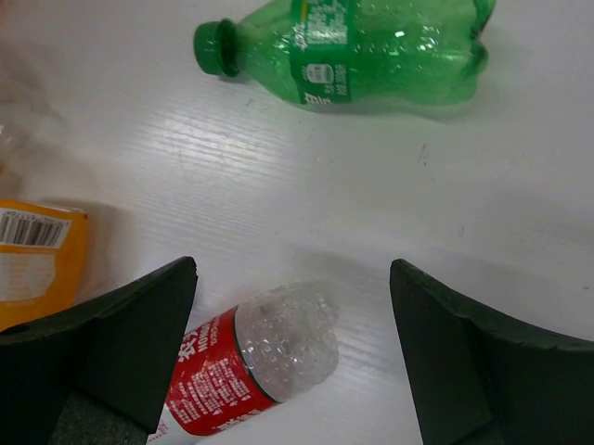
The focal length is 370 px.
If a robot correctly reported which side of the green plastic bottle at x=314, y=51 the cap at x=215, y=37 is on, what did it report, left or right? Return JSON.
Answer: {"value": "left"}
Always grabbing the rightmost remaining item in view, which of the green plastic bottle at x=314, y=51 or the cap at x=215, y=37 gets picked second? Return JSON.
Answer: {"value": "the cap"}
